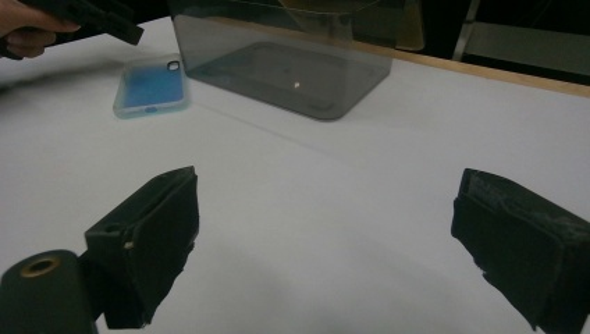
Q: Estimate the distance that separates the surface at (x=39, y=123) and the box @ (x=285, y=63). I need it in mm.
A: Best guess: 256mm.
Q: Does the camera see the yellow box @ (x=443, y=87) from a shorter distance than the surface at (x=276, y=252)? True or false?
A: I can't tell, because I don't see any yellow box.
